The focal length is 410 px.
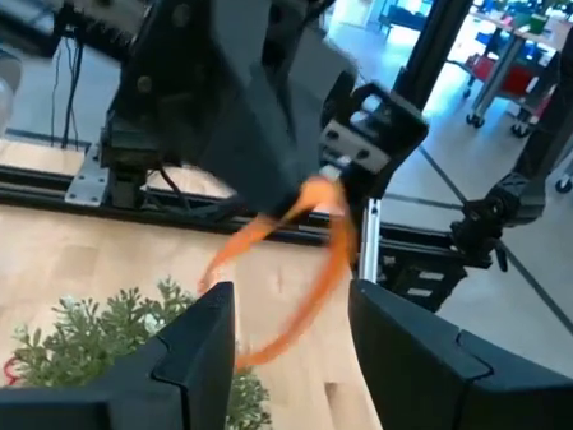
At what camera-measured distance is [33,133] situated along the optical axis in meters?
2.22

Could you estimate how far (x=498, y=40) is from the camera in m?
4.27

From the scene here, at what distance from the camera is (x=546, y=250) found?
2.77 m

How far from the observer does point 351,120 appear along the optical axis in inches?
7.47

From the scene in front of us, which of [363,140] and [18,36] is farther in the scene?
[363,140]

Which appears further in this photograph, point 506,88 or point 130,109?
point 506,88

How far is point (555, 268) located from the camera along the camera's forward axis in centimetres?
259.6

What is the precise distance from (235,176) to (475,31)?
17.326 ft

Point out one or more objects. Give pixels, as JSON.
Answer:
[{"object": "orange rubber band", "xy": [296, 280]}]

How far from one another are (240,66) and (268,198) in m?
0.04

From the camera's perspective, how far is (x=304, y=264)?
0.64 m

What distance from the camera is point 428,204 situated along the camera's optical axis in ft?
9.43

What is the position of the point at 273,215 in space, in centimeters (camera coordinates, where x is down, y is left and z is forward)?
(0.0, 0.3, 9.6)

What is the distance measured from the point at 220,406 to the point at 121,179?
55.3cm

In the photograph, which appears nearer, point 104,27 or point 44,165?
point 104,27

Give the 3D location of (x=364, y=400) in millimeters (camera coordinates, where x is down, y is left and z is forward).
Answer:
(208, -87, 469)

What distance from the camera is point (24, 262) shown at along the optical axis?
485mm

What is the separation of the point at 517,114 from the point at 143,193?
195.59 inches
